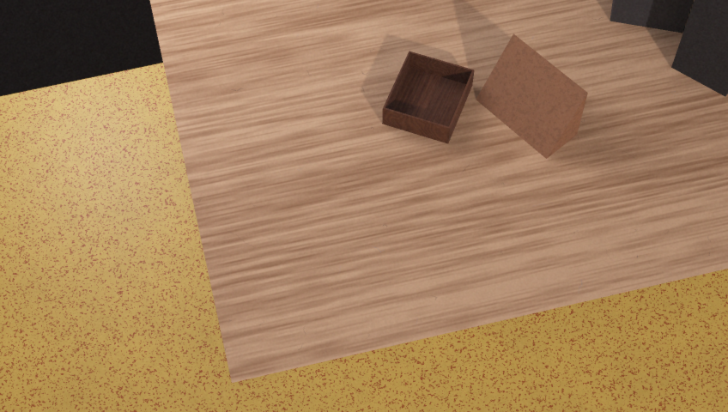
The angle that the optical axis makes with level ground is 57 deg.
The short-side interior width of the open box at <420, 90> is 6 cm.
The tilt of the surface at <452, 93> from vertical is 90 deg.
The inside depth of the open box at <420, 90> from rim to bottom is 2 cm.
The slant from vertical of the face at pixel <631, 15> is 0 deg.
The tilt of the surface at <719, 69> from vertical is 0 deg.
